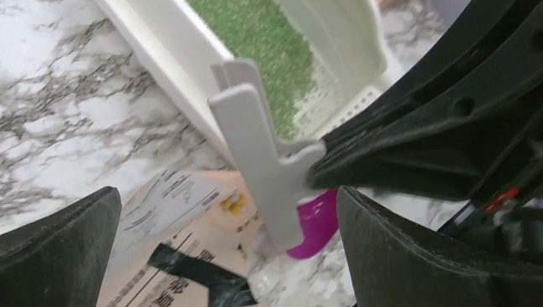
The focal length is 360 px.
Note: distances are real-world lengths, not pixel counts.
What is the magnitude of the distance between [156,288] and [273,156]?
0.442ft

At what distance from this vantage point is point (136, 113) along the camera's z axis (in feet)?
1.397

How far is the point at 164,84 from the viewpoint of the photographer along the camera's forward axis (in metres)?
0.378

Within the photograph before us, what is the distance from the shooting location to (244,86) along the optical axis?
0.469 feet

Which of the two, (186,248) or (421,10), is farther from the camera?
(421,10)

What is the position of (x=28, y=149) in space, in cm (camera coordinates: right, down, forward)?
(-25.9, -0.4, 36.5)

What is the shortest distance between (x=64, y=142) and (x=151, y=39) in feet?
0.487

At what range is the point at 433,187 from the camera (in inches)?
7.52

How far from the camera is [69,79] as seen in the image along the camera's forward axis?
40.3 cm

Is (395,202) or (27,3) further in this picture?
(395,202)

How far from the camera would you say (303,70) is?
54.3 centimetres

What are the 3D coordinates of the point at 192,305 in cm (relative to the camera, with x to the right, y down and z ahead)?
(-5.2, 10.0, 23.6)

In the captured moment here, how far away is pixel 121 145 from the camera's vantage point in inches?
16.06

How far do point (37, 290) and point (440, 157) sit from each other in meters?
0.168

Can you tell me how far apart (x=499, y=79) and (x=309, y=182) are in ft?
0.311

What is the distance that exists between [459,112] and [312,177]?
0.241 feet

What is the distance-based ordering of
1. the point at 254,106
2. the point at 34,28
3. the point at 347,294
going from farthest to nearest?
the point at 347,294 > the point at 34,28 > the point at 254,106

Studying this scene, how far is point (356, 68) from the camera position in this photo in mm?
533

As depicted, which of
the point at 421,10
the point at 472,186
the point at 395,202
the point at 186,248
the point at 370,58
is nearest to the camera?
the point at 472,186

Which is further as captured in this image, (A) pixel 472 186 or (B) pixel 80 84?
(B) pixel 80 84

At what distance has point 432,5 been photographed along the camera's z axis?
29.08 inches

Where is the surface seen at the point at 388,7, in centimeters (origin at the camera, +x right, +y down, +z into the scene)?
(21.5, -26.9, 67.9)

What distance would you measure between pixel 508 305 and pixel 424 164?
12.6cm
